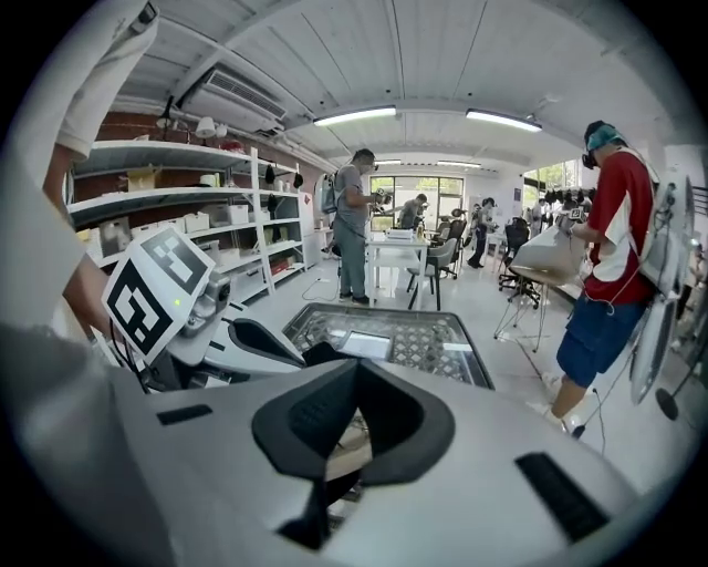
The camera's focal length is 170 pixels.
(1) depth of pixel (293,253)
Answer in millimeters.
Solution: 3069 mm.
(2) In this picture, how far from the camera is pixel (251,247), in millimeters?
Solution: 2465 mm.
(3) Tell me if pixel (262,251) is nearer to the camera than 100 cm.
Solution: No.
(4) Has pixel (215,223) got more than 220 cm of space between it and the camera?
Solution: No.
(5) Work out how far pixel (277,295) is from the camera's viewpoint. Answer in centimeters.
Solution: 227.9 cm.
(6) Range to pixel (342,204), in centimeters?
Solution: 146.9 cm.
